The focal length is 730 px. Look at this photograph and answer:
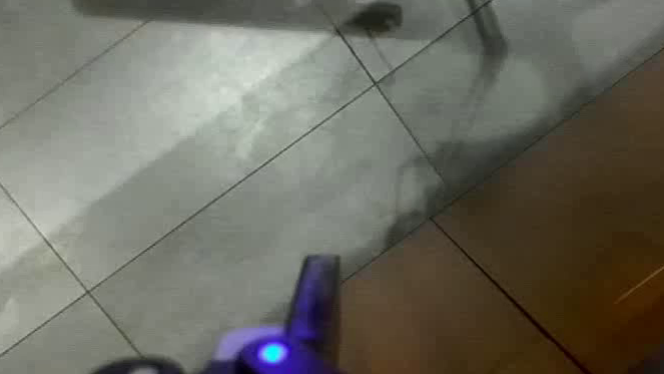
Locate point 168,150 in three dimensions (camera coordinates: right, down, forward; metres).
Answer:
(-0.269, -0.059, 1.261)

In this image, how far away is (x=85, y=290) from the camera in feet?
4.206

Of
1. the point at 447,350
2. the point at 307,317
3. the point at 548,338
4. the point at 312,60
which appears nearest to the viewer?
the point at 307,317

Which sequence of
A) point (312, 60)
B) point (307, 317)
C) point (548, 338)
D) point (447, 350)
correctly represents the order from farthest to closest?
point (312, 60) > point (447, 350) > point (548, 338) > point (307, 317)

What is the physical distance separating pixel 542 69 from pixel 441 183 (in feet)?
0.867

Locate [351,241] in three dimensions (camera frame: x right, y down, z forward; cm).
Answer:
(3.4, 9.4, 127.0)

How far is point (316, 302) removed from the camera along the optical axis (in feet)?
0.440

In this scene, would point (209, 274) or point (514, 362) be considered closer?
point (514, 362)

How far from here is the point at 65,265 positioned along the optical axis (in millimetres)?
1279

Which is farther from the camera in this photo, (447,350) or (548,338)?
(447,350)

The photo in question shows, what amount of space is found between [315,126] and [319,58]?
0.114 metres

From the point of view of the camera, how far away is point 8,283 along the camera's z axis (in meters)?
1.284

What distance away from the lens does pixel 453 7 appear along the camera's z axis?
4.012 feet

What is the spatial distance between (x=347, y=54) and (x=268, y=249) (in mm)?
356

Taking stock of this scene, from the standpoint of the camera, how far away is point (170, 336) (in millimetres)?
1286

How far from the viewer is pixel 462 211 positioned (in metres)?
1.211

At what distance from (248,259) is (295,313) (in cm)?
115.4

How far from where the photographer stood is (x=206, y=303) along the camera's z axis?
50.41 inches

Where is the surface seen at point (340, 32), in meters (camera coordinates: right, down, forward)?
(0.016, -0.258, 1.243)

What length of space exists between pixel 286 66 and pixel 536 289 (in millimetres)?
675

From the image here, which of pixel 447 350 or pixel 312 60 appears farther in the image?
pixel 312 60

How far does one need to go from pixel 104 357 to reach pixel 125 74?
478 millimetres

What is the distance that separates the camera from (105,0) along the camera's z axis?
1.238 m
